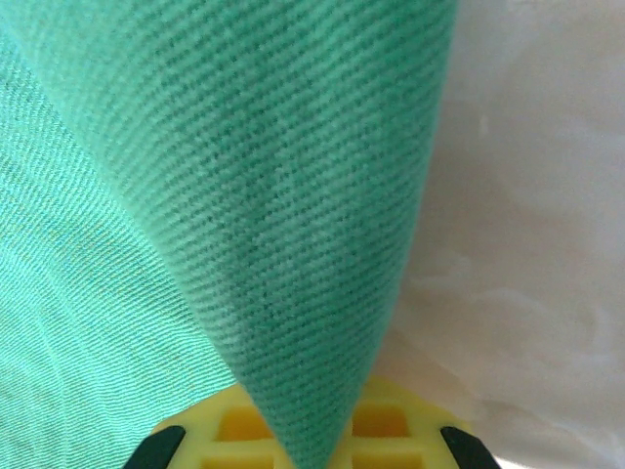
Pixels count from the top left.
### between the spot at (218, 283) and the spot at (90, 396) which is further from camera
The spot at (90, 396).

### Estimate how far from the lens the spot at (570, 283) is.
About 2.6 inches.

### What's the distance from my viewpoint to the spot at (216, 334)?
About 2.6 inches.

### What distance is the spot at (457, 282) from the camera at?
About 3.0 inches.

### Find the distance between the spot at (481, 290) and the camera.
About 3.0 inches.

### What's the distance to the spot at (596, 436) from the camera position?
About 2.9 inches.

